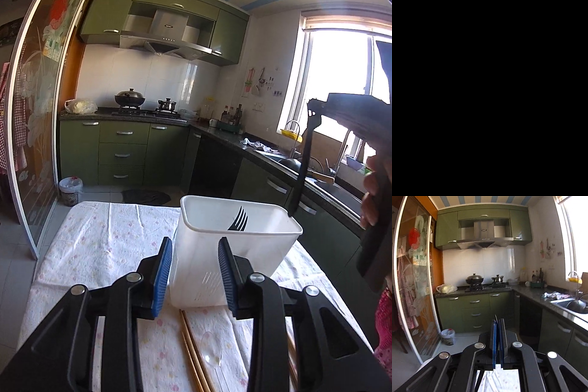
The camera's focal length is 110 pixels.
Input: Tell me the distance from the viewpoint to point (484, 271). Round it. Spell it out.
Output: Two hundred twenty-one centimetres.
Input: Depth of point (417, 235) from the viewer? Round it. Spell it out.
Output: One hundred eight centimetres.
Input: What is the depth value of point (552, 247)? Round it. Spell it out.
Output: One hundred thirty-seven centimetres.
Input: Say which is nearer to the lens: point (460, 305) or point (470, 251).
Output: Point (460, 305).
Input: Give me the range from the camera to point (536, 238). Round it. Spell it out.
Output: One hundred seventy-three centimetres.
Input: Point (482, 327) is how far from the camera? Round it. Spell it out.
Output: One hundred eighty-six centimetres.
